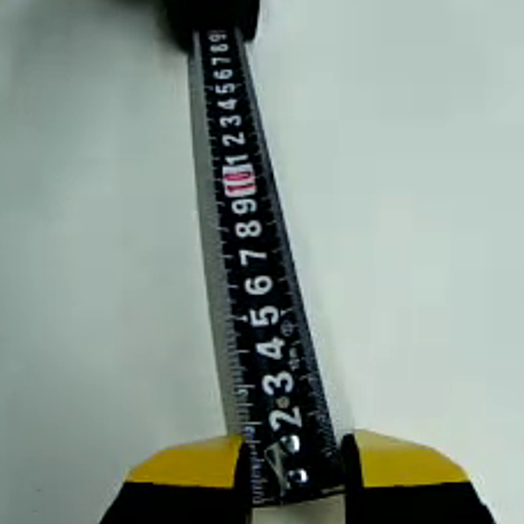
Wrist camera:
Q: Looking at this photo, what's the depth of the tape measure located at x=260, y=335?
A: 13.8 cm
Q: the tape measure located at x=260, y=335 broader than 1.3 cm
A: Yes
